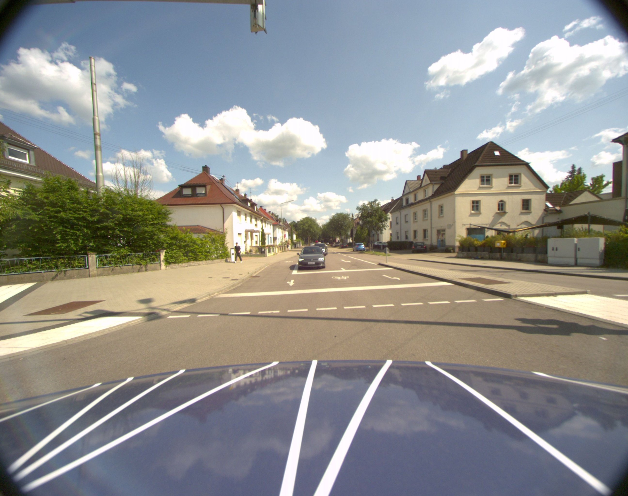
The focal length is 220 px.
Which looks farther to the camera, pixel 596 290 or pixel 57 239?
pixel 57 239

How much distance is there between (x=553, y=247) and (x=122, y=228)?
79.8 feet

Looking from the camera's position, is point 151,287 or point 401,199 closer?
point 151,287

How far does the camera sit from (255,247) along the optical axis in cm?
3206

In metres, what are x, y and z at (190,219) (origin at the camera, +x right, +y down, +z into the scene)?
(-14.48, -3.64, 25.57)

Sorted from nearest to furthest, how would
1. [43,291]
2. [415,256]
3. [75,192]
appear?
[43,291] < [75,192] < [415,256]

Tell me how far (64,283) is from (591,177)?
73.0m

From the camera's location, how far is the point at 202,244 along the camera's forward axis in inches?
640

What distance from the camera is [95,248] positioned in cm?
1315

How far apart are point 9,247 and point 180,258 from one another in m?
6.88

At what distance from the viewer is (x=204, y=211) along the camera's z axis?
25.5 meters

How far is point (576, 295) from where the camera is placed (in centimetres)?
560

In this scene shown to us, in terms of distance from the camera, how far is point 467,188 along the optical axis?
25.6 metres

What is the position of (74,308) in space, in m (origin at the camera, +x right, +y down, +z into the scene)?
(-7.01, 1.68, 6.43)

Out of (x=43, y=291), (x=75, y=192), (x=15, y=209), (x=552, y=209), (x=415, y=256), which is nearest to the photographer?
(x=43, y=291)

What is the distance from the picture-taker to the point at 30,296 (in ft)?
25.8

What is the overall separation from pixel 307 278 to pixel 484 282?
729cm

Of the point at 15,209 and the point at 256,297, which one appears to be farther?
the point at 15,209

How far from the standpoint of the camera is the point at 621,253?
10.8 m

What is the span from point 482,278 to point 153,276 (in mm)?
16182

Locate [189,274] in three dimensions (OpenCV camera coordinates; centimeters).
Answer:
(-721, 138, 1268)

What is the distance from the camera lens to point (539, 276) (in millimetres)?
10091

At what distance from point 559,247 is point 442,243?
1646 cm
